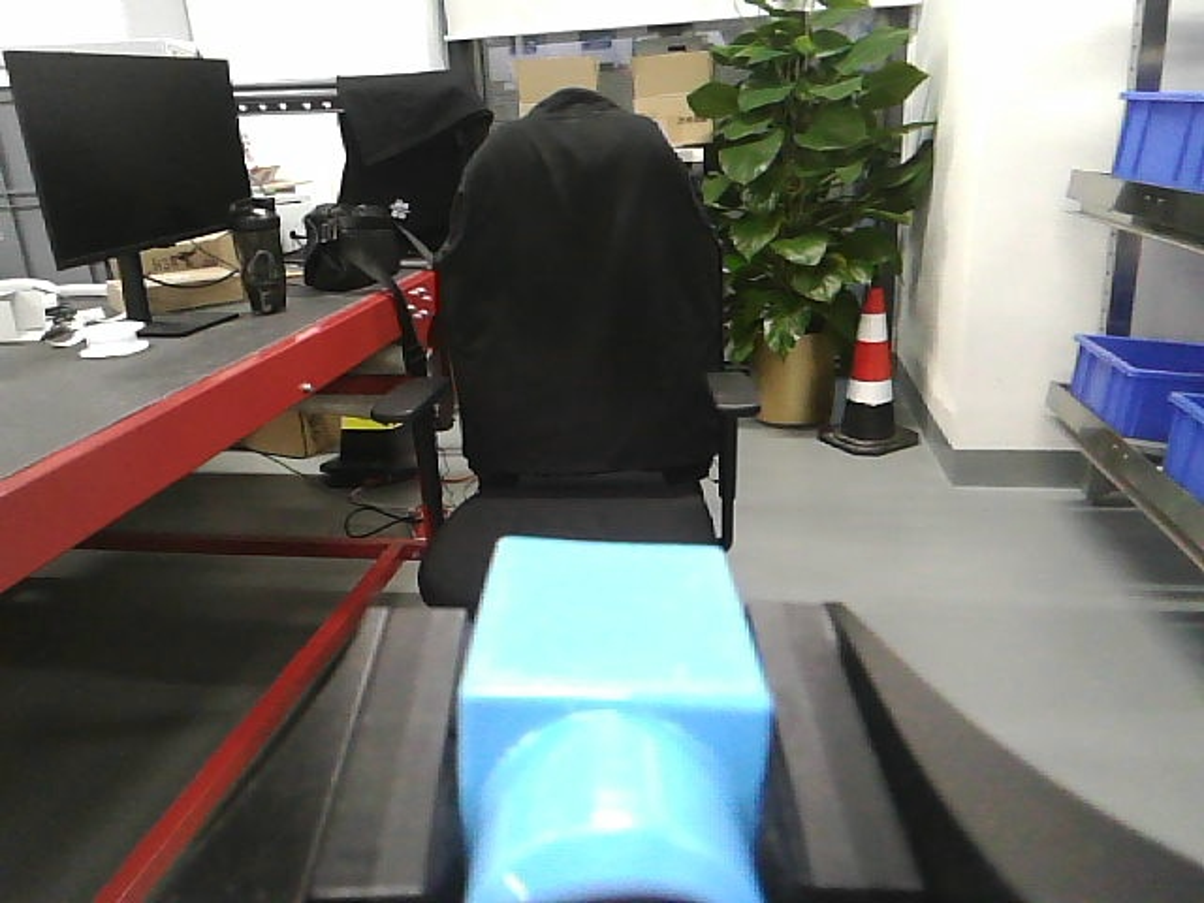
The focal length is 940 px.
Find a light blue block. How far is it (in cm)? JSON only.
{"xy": [616, 649], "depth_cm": 8.9}
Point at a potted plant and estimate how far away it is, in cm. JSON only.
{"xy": [809, 170], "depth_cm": 270.7}
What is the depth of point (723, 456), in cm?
160.7
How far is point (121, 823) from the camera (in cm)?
154.2
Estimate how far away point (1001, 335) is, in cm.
241.3
